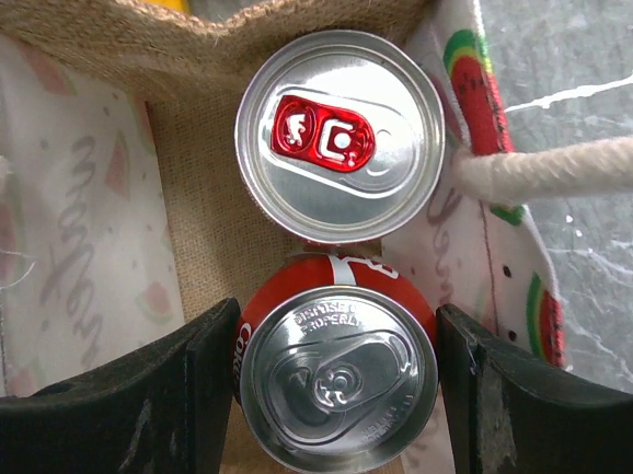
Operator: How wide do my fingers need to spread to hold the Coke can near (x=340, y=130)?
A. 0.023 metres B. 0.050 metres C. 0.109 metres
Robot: B.
